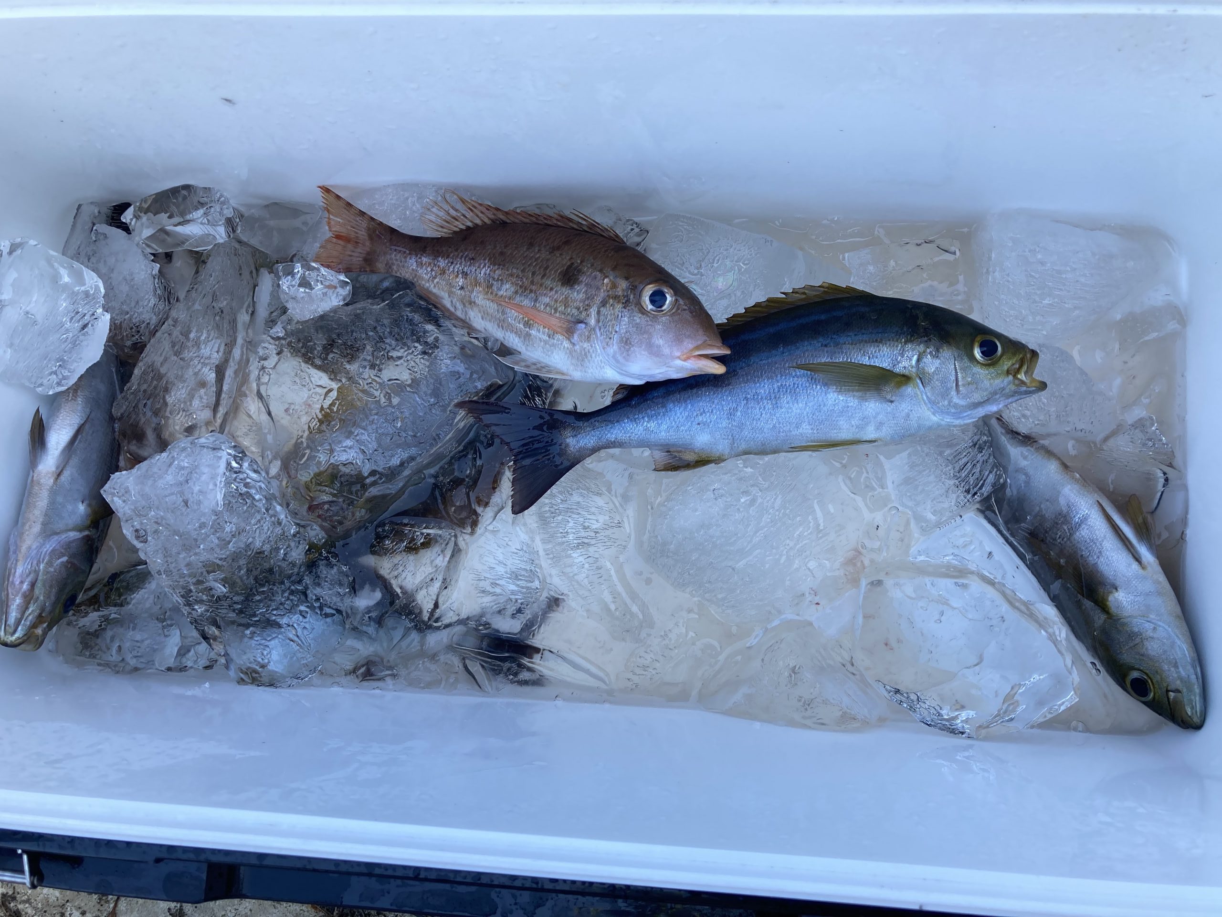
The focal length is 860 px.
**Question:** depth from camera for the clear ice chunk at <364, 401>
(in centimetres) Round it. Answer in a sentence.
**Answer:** The distance from the camera to the clear ice chunk at <364, 401> is 54 centimetres.

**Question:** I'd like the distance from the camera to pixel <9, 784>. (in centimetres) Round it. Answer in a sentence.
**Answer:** Pixel <9, 784> has a depth from the camera of 47 centimetres.

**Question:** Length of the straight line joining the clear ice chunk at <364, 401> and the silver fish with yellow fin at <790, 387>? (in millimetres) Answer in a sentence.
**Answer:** Measured point to point, the clear ice chunk at <364, 401> and the silver fish with yellow fin at <790, 387> are 259 millimetres apart.

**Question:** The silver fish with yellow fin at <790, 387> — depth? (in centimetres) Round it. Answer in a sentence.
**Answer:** The silver fish with yellow fin at <790, 387> appears at a camera distance of 50 centimetres.

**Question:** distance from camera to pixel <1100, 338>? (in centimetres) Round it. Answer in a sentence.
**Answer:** Pixel <1100, 338> has a depth from the camera of 60 centimetres.

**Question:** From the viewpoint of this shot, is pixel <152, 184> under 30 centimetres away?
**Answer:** no

